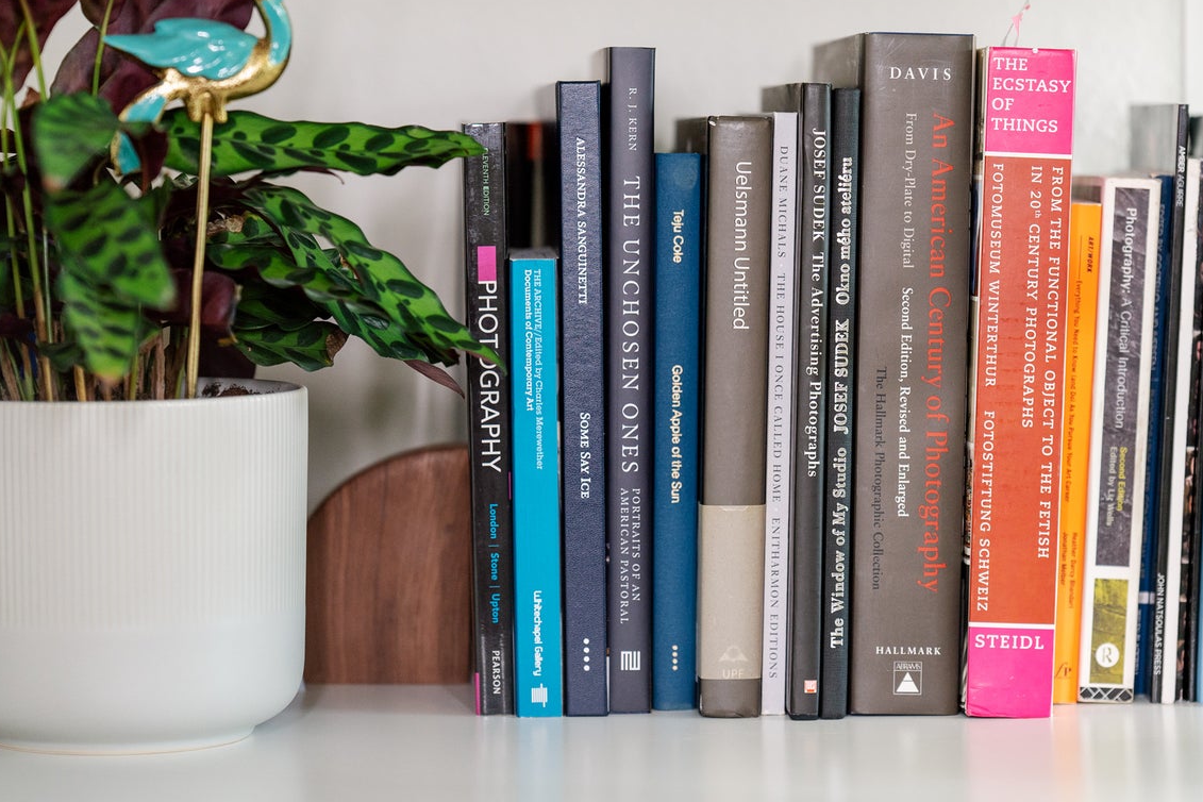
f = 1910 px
the teal bird figurine near (206, 95) depth (millimetres): 851
the black book with white lettering near (629, 369) depth (millimetres): 914
the white ceramic planter near (119, 571) depth (millimetres): 836
the row of books near (802, 395) depth (millimetres): 914
the wooden object behind books near (394, 575) depth (millimetres): 984
the black book with white lettering near (629, 369) tip-to-tip length (millimetres): 317
